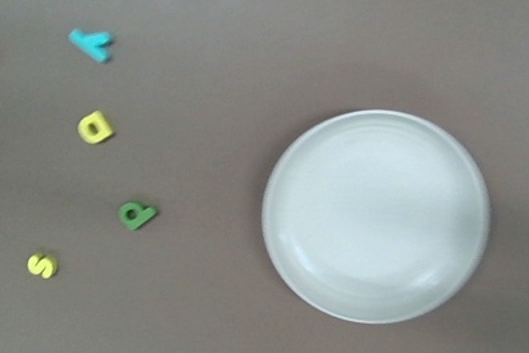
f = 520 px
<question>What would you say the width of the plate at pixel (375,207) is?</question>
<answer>Roughly 20.1 cm.</answer>
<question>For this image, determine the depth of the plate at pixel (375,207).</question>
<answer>Close to 47.9 cm.</answer>
